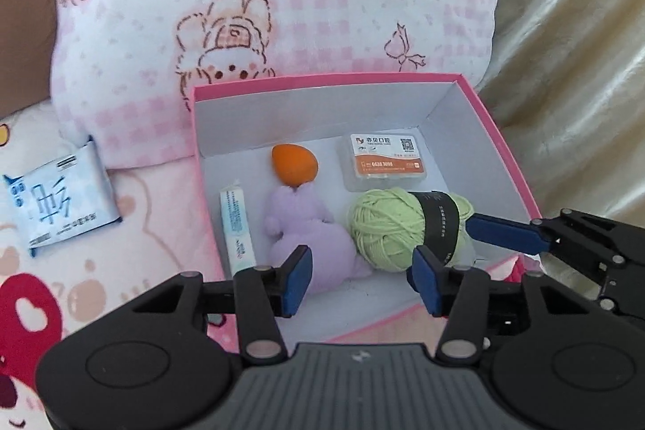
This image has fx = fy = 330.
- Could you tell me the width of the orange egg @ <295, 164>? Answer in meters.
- 0.041 meters
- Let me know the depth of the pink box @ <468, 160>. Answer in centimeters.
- 36.5 centimeters
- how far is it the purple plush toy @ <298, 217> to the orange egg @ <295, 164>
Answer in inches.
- 2.0 inches
